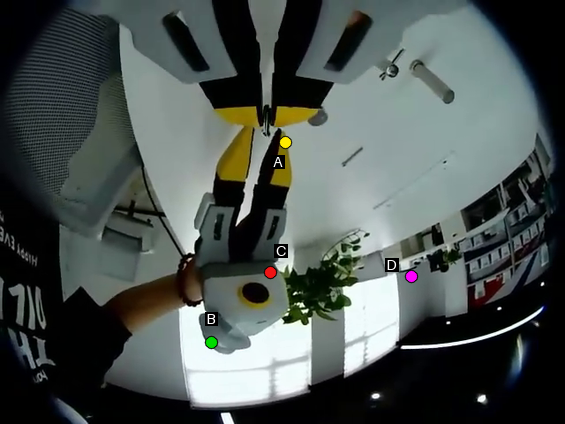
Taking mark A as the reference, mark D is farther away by 138.6 inches.
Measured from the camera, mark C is 6.7 inches away.
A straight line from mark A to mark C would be 4.6 inches long.
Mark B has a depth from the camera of 4.8 inches.
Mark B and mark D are 214.2 inches apart.
